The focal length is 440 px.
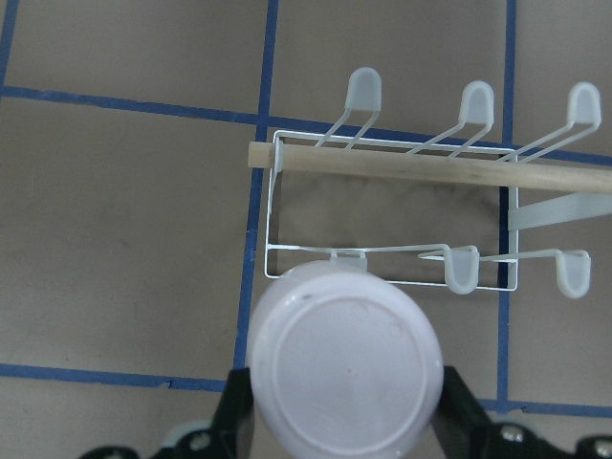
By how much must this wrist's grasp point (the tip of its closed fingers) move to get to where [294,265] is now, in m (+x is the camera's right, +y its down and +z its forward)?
(-0.024, -0.026, 0.236)

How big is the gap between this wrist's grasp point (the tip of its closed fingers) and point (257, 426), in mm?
252

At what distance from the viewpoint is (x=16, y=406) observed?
1.200ft

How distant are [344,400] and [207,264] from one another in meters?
0.276

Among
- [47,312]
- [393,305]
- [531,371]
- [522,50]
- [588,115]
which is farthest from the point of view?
[522,50]

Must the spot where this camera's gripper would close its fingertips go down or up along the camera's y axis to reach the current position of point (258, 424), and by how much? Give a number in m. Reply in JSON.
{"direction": "down", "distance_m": 0.108}

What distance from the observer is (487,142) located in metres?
0.425

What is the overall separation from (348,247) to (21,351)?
0.956 ft

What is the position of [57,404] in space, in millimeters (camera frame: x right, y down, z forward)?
(-208, 145, 369)

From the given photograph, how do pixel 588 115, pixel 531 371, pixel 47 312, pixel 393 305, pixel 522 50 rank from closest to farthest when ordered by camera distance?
pixel 393 305 < pixel 588 115 < pixel 47 312 < pixel 531 371 < pixel 522 50

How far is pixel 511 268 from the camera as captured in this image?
411 mm

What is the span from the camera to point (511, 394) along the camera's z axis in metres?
0.402

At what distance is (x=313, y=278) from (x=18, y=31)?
416 mm

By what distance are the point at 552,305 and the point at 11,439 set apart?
485mm

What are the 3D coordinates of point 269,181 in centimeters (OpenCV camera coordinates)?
(-3.5, -4.4, 40.3)

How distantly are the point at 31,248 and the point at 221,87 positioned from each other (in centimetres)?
21.7

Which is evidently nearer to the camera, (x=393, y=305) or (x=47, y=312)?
(x=393, y=305)

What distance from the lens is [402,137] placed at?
418 mm

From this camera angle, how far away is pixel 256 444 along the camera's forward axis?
1.243ft

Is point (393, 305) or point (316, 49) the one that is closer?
point (393, 305)

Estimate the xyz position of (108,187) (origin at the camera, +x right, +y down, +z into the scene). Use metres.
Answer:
(-0.175, -0.037, 0.391)

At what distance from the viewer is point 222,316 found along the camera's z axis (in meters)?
0.387

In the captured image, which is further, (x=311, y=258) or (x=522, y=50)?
(x=522, y=50)

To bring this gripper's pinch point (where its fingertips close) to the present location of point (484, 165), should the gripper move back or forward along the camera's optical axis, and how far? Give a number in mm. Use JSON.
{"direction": "forward", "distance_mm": 78}

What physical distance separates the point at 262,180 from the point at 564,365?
0.326 metres

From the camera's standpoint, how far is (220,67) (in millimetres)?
411

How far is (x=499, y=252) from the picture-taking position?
414 millimetres
